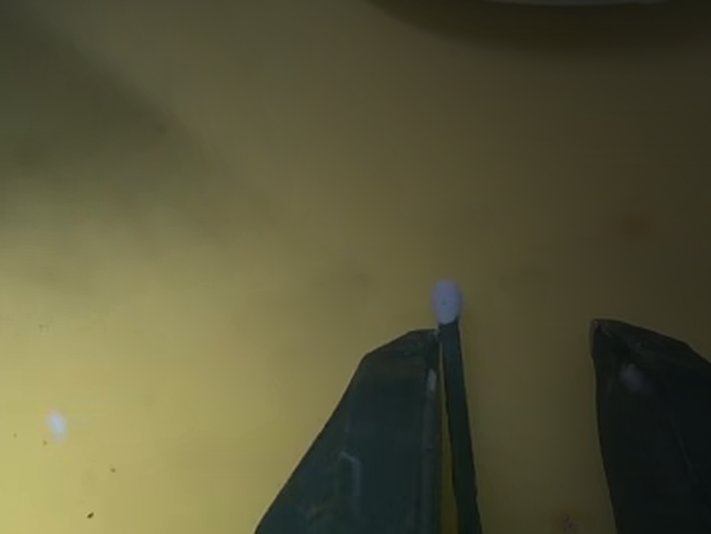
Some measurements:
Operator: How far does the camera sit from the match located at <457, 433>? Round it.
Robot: The depth is 4 in.
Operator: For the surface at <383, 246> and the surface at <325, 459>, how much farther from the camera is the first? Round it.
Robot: Close to 2 in.
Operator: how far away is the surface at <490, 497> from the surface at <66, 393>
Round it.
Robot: Roughly 2 in in a straight line.
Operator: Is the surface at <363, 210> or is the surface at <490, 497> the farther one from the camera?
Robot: The surface at <363, 210> is the farther one.
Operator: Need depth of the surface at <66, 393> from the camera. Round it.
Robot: Looks like 4 in.
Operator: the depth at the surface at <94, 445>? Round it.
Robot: I'd estimate 4 in.
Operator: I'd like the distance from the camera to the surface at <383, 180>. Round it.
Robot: 5 in, roughly.
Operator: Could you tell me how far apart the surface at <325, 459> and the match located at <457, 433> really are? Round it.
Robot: It's about 1 in.
